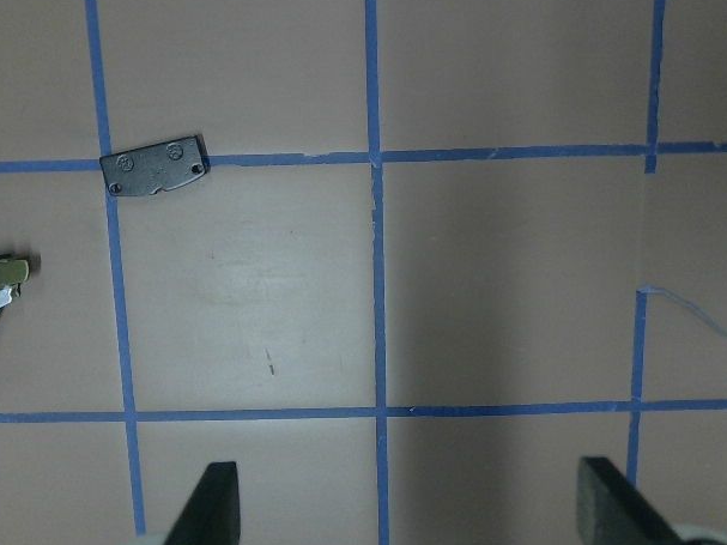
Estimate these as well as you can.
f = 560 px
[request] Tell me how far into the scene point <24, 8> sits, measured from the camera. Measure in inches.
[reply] Point <24, 8> sits about 18.6 inches away.
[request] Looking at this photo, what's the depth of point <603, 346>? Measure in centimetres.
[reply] Maybe 52.0 centimetres.
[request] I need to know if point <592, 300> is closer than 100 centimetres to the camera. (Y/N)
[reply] Y.
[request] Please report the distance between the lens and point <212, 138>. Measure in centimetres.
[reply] About 49.1 centimetres from the camera.
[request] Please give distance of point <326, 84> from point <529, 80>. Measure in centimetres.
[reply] Roughly 17.6 centimetres.
